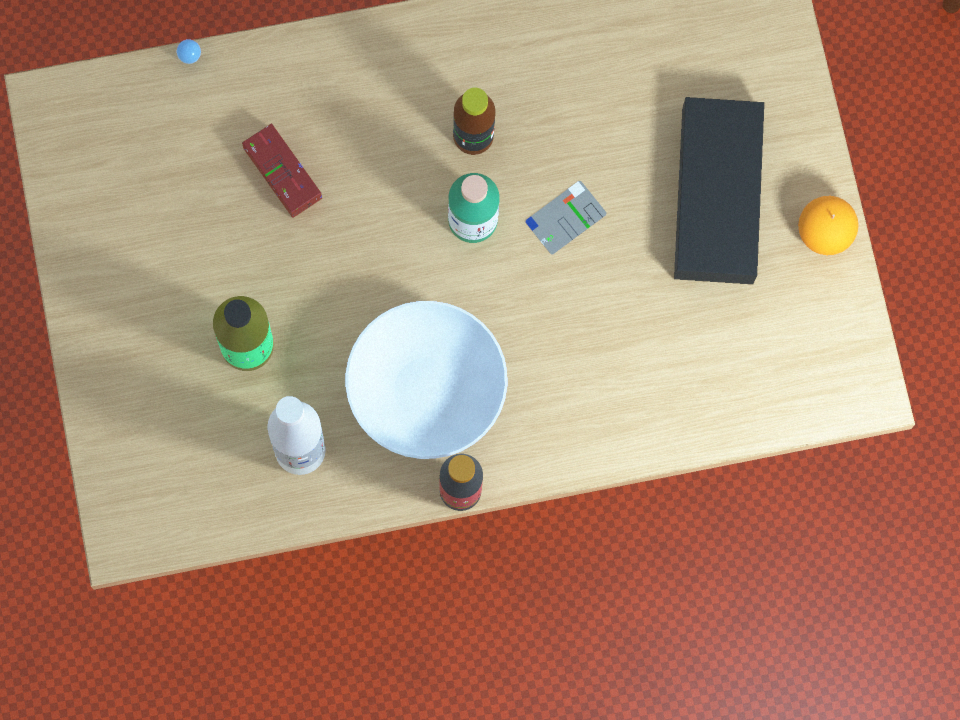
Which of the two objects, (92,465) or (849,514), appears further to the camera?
(849,514)

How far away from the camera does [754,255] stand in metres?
3.09

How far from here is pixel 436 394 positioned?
10.135 ft

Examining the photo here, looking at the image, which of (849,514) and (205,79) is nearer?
(205,79)

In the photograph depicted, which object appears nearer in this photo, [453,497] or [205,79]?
[453,497]

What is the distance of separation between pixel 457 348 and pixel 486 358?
41mm

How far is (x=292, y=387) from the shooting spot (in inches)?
121.74

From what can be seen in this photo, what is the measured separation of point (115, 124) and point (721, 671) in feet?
4.15

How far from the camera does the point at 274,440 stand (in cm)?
293.0

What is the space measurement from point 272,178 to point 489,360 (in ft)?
1.13

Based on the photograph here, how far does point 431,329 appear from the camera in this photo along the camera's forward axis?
10.140ft

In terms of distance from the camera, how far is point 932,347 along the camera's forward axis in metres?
3.92

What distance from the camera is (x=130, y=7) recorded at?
158.35 inches

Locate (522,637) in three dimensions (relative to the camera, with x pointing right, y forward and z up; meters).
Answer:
(0.062, 3.812, -0.407)

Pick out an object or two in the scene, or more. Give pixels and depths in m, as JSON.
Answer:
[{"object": "card", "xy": [565, 217], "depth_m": 3.144}, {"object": "box", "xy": [282, 170], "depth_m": 3.125}]

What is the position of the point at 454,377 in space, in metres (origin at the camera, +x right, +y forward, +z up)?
(-0.030, 3.094, -0.021)

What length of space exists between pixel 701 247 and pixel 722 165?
4.16 inches

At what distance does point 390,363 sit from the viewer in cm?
309.3
